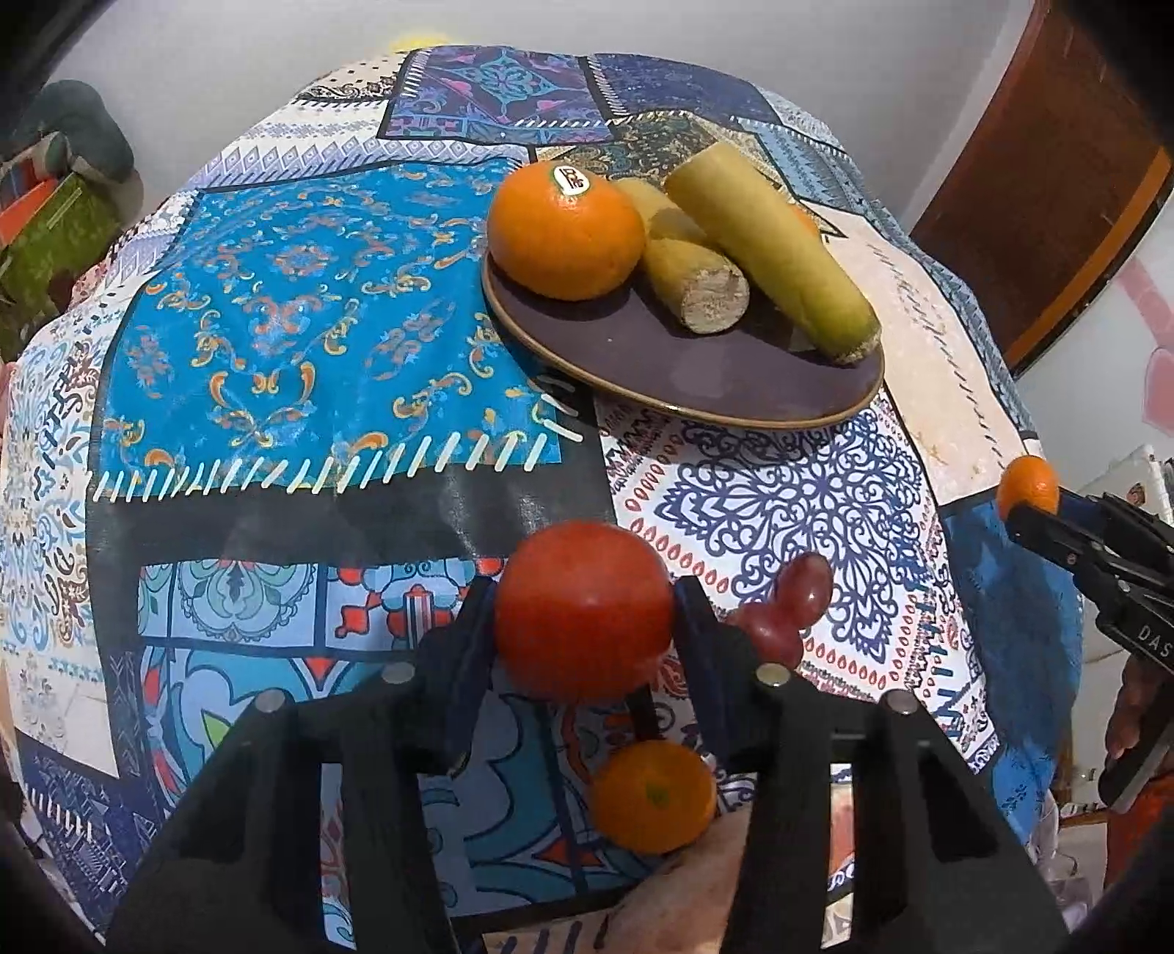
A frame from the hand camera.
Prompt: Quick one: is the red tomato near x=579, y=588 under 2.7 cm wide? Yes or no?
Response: No

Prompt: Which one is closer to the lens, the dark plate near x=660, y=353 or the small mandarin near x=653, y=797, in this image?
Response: The small mandarin

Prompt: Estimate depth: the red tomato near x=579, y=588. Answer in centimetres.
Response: 9.7 cm

